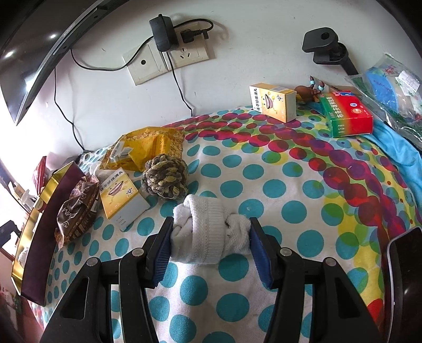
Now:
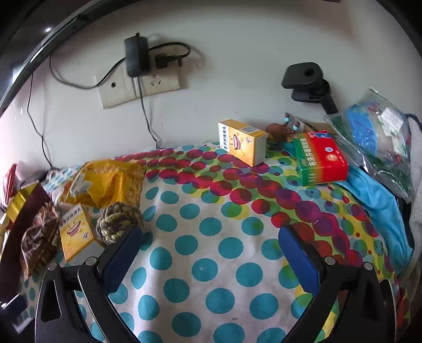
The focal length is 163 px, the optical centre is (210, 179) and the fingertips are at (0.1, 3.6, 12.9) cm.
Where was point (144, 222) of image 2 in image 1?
[189, 174]
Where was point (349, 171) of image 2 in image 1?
[374, 126]
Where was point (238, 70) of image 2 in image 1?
[260, 39]
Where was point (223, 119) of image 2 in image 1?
[253, 83]
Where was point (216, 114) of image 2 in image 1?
[246, 80]
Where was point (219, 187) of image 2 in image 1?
[258, 140]
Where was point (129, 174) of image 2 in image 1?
[170, 136]
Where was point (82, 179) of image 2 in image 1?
[122, 146]
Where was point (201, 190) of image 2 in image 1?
[240, 143]
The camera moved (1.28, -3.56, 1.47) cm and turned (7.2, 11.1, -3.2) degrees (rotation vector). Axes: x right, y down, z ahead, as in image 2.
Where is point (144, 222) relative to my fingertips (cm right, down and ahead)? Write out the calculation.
Match in image 1: (189, 174)
Lens distortion: too large to triangulate
Depth by eye ≈ 18.3 cm
Right of the camera ≈ -8.0 cm
Down from the camera ≈ 5.3 cm
Offset = (right, down, depth) - fingertips = (-8.0, 5.3, 18.3) - (0.1, 3.6, 12.9) = (-8.1, 1.7, 5.4) cm
Between the fingers? no
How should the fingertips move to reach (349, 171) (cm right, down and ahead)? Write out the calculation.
Match in image 1: (374, 126)
Lens distortion: too large to triangulate
Depth by eye ≈ 18.3 cm
Right of the camera ≈ 21.4 cm
Down from the camera ≈ -1.1 cm
Offset = (right, down, depth) - fingertips = (21.4, -1.1, 18.3) - (0.1, 3.6, 12.9) = (21.3, -4.7, 5.4) cm
Between the fingers? no
